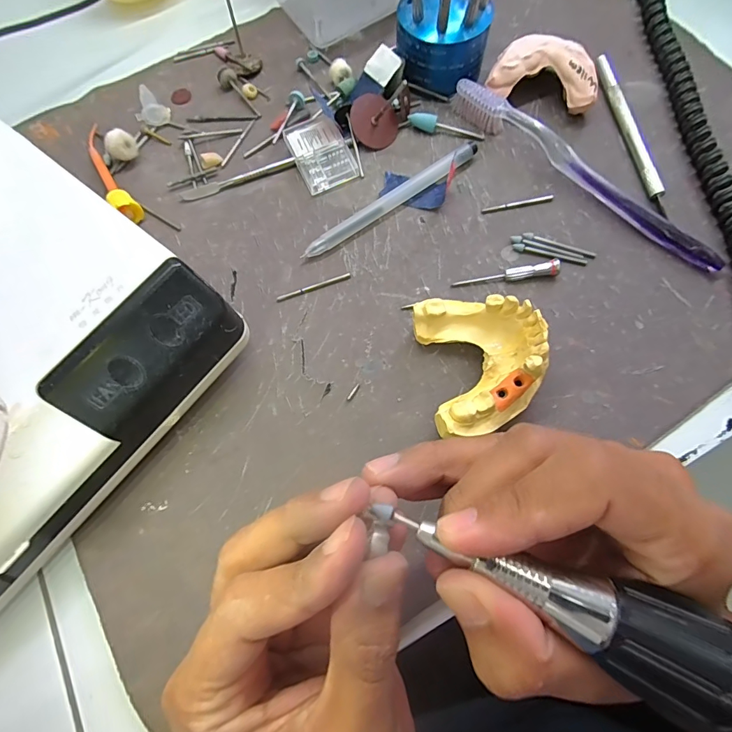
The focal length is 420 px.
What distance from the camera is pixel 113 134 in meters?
0.258

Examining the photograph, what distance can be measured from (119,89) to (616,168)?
342 mm

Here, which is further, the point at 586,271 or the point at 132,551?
the point at 586,271

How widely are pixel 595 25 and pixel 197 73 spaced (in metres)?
0.283

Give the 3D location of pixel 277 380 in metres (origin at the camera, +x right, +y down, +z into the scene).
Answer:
(-0.047, 0.008, 0.223)

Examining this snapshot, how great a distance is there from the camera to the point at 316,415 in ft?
0.711

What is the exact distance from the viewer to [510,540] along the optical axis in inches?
4.21

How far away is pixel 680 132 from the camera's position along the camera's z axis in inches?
10.46

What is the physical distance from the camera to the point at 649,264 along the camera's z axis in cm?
23.9

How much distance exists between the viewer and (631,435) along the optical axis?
0.210 metres

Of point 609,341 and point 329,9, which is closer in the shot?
point 609,341

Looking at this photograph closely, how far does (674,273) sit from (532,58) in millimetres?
159

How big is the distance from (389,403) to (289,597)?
118 mm

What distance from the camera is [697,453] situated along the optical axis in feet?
0.681

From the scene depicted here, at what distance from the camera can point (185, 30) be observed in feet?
1.087

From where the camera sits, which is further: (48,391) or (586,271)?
(586,271)

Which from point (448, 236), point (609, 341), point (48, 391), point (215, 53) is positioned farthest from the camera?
point (215, 53)

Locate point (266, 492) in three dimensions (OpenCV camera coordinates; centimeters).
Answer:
(-4.9, 6.2, 20.5)

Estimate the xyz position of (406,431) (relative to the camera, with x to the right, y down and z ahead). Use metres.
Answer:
(0.021, 0.033, 0.213)

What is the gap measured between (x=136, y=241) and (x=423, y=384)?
0.148 m

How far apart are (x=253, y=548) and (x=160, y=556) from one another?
0.324 ft

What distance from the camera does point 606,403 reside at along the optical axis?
21.5cm

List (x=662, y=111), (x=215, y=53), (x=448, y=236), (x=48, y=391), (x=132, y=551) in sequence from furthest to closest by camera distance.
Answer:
(x=215, y=53), (x=662, y=111), (x=448, y=236), (x=132, y=551), (x=48, y=391)
